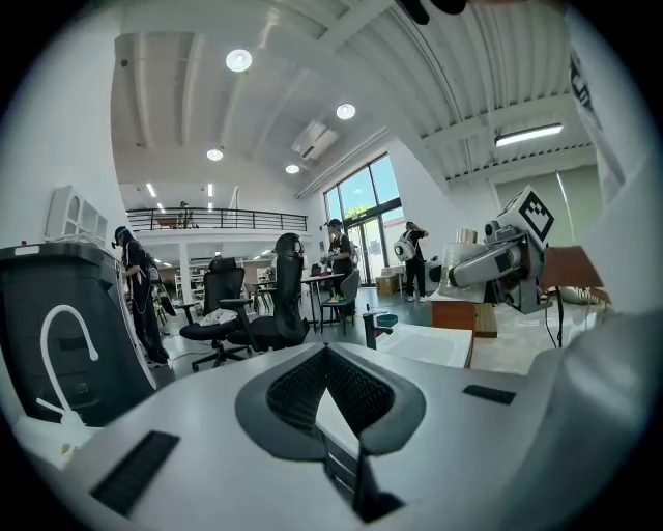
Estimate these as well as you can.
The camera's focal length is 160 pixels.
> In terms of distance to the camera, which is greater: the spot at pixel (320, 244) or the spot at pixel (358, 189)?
the spot at pixel (320, 244)
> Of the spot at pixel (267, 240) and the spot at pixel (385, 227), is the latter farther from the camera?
no
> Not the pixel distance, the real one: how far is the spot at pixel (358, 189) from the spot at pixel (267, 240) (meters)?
3.95 m
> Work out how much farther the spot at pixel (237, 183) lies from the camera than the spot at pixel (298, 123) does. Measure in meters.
1.21 m
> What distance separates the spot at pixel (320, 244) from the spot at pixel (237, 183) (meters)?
4.18 m
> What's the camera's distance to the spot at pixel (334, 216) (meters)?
6.31 m
